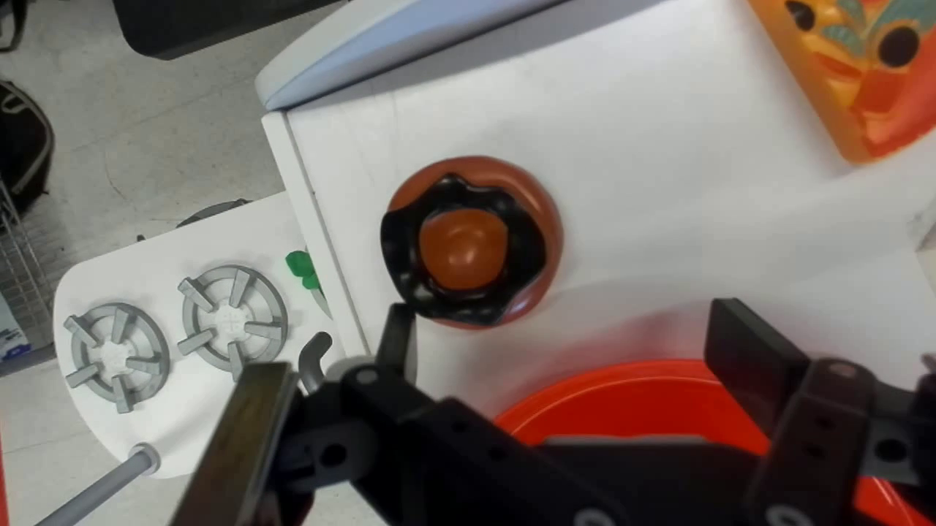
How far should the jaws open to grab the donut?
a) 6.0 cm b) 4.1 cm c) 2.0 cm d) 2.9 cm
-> a)
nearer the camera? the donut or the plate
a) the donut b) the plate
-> a)
